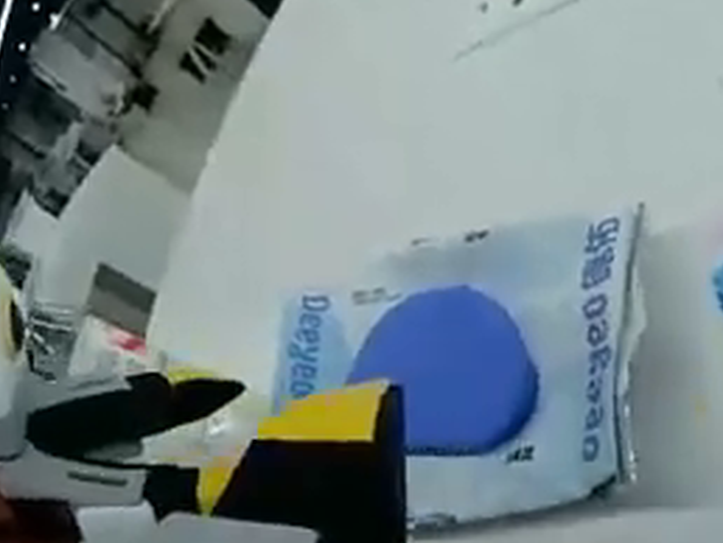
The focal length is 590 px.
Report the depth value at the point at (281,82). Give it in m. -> 0.642
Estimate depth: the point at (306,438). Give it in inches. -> 4.0
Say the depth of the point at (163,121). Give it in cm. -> 530.6
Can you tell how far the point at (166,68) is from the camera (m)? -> 5.254
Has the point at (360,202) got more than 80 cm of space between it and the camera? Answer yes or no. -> no
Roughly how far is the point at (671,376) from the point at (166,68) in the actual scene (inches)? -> 227.1
